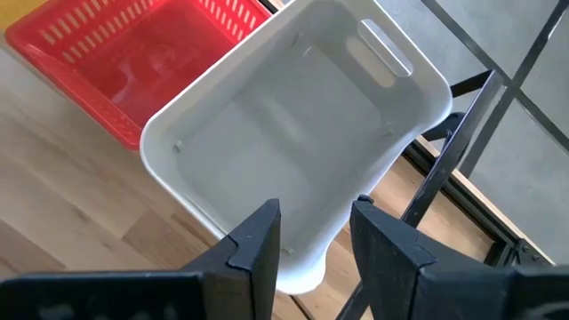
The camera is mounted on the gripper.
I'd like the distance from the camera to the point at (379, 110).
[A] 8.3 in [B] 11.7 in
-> [B] 11.7 in
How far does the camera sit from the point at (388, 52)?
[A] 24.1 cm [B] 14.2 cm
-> [A] 24.1 cm
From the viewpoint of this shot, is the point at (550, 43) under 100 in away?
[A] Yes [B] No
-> [A] Yes
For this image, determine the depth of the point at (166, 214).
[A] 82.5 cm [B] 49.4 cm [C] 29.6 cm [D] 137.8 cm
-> [C] 29.6 cm
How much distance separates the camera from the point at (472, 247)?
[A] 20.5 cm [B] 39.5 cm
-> [B] 39.5 cm
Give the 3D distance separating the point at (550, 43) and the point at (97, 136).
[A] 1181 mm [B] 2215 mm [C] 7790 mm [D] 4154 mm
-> [B] 2215 mm
